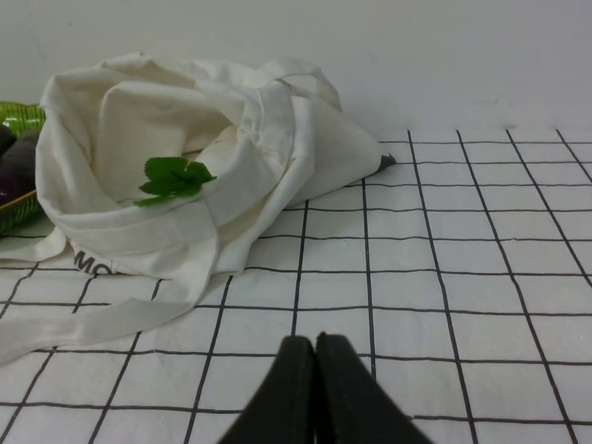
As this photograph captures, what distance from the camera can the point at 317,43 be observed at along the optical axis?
0.53 metres

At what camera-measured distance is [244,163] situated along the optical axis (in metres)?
0.38

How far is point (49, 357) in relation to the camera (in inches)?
13.19

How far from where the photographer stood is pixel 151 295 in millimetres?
374

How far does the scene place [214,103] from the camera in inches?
17.08

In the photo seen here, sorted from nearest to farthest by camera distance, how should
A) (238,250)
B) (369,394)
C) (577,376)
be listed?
(369,394), (577,376), (238,250)

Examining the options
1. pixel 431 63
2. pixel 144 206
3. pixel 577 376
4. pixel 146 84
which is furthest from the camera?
pixel 431 63

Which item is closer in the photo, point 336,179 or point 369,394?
point 369,394

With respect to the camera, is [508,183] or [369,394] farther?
[508,183]

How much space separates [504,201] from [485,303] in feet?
0.42

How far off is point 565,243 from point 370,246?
0.14 meters

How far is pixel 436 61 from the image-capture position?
0.53 metres

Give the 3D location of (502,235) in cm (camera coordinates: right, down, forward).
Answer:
(15.2, 1.0, 41.2)

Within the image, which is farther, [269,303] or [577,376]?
[269,303]

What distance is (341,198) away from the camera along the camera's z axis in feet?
1.54

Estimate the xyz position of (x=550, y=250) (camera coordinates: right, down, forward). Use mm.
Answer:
(179, 20, 394)

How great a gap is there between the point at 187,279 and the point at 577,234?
0.28m

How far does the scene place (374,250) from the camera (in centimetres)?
40.6

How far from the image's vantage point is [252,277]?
0.39 m

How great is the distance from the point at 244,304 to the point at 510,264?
0.600ft

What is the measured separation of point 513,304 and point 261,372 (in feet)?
0.53

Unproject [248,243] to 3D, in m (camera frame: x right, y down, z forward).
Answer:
(-0.033, 0.015, 0.387)

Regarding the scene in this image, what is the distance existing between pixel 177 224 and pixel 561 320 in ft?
0.80
